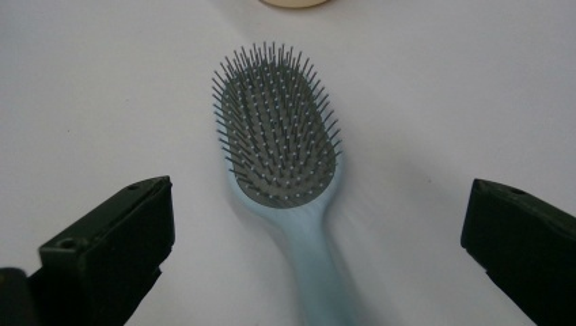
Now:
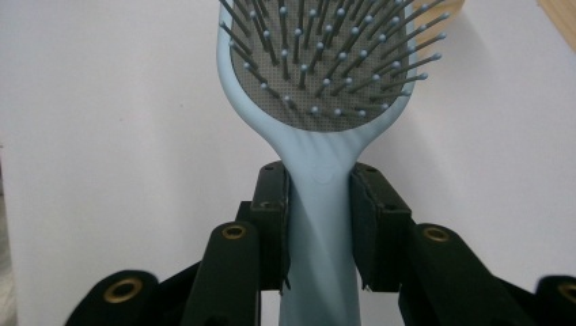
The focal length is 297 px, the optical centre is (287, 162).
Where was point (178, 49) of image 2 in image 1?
[112, 55]
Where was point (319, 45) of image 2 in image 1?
moved
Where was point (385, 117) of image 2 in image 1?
moved
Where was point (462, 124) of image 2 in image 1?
[410, 28]
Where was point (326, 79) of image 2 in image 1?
moved
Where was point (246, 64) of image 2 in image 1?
moved
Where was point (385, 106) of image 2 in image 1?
moved
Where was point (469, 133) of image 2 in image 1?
[420, 34]
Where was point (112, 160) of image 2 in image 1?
[67, 171]
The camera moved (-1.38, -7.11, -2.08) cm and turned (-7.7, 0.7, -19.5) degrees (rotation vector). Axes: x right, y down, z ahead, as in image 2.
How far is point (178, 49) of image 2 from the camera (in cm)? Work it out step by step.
Same point in image 1: (112, 55)
Lens distortion: small
Corrected for the turn = (112, 55) rotated by (7.7, -0.7, 19.5) degrees = (151, -52)
Shift in y = -52 - 49 = -101 px
Pixels from centre = -52 - 162 = -214 px
Depth = (focal length × move down - pixels from centre × move ahead) / shift = (297 × (-7.11) - (-214) × (-2.08)) / (-101) = (-2111.67 - 445.12) / (-101) = -2556.79 / (-101) = 25.3 cm
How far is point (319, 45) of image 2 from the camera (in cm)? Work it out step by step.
Same point in image 1: it moved, so can't triangulate
Estimated depth ≈ 8.6 cm
